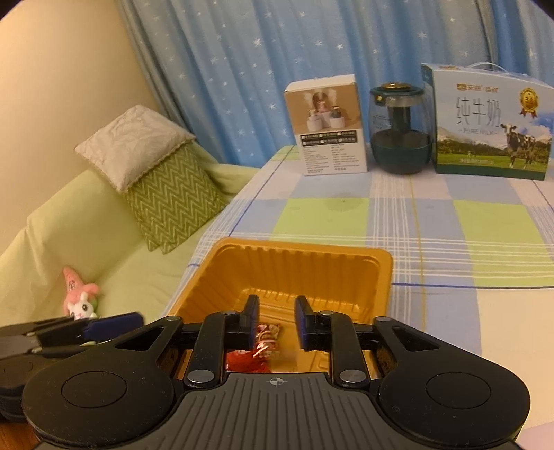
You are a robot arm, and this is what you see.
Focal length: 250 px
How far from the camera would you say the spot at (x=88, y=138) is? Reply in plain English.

I'd estimate 36.4 in.

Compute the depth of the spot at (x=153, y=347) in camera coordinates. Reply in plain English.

Its depth is about 2.6 in.

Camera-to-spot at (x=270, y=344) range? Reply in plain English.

The depth is 10.0 in.

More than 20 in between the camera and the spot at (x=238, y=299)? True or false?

false

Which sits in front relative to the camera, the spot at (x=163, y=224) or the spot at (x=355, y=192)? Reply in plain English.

Should be the spot at (x=355, y=192).

